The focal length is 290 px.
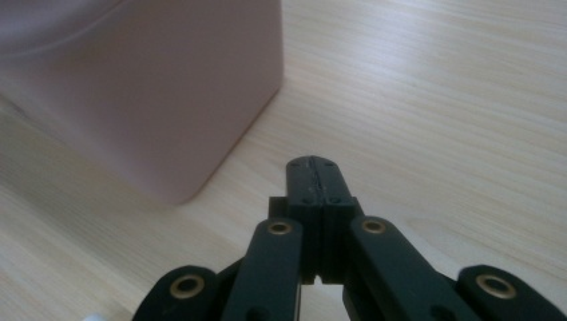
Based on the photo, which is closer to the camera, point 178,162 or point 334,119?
point 178,162

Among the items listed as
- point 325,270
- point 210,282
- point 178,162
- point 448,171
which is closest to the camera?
point 210,282

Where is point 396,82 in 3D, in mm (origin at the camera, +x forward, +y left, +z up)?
(237, -93, 65)

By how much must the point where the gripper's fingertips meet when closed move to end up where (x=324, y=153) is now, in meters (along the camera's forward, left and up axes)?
(0.095, -0.021, 0.014)

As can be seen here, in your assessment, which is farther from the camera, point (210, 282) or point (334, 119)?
point (334, 119)

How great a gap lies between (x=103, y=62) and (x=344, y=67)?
20.1 cm

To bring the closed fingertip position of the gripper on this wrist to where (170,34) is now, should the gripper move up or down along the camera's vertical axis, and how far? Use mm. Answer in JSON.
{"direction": "up", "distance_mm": 52}

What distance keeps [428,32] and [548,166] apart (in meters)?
0.152

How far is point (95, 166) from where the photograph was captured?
213 millimetres

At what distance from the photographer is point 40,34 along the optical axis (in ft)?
0.225

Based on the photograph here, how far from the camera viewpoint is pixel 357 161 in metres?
0.202

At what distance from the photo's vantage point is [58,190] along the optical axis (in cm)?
20.3

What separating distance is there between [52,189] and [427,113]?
10.94 inches

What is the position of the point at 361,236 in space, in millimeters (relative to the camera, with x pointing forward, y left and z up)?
(69, -19, -18)

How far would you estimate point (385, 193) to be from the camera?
0.617 ft

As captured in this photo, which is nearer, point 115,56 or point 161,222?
point 115,56

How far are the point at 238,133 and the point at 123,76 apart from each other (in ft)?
0.369

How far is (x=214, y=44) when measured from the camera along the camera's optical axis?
13.8 cm

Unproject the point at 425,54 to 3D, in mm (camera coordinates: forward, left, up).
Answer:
(253, -126, 95)

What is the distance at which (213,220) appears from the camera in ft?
0.606

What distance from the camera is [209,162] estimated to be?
0.634ft

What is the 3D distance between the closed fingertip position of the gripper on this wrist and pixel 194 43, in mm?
75

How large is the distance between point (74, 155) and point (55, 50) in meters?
0.179

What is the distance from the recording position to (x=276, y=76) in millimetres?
221

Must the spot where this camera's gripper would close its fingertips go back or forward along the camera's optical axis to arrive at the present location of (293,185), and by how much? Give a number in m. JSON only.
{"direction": "back", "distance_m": 0.021}

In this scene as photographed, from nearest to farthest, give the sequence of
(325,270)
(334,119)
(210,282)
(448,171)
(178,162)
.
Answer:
(210,282) < (325,270) < (178,162) < (448,171) < (334,119)

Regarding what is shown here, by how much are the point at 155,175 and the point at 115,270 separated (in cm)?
6.7
